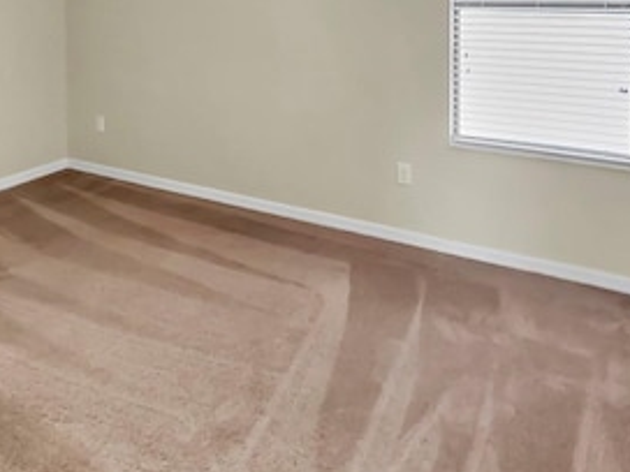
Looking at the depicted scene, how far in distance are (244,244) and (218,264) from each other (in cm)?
41

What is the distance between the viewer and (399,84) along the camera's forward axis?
477 centimetres

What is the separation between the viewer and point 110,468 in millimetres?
2386

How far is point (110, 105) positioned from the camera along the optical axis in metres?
6.13

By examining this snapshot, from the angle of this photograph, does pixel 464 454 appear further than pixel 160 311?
No

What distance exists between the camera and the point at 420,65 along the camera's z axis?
15.4 feet

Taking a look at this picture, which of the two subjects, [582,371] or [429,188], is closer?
[582,371]

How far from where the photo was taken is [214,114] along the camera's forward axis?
5.61 metres

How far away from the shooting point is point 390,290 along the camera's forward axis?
4.10 metres

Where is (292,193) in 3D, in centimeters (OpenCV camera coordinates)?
(-16, -27, 532)

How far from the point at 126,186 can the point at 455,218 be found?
2.59 m

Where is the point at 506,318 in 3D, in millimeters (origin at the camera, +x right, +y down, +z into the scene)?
(872, 391, 3792)

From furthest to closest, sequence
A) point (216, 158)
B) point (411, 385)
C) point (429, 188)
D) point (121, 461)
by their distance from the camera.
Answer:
1. point (216, 158)
2. point (429, 188)
3. point (411, 385)
4. point (121, 461)

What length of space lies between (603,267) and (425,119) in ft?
4.14

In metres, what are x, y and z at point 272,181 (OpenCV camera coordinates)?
(-0.30, -0.35, 5.40)

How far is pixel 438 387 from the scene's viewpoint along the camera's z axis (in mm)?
3041

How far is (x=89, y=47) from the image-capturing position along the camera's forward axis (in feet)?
20.2

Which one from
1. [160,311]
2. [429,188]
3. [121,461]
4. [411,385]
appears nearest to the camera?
[121,461]

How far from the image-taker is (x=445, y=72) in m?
4.61

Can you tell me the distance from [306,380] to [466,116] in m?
2.11

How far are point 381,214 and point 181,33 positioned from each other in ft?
6.45

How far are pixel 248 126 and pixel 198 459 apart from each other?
3314mm

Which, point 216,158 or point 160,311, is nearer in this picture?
point 160,311
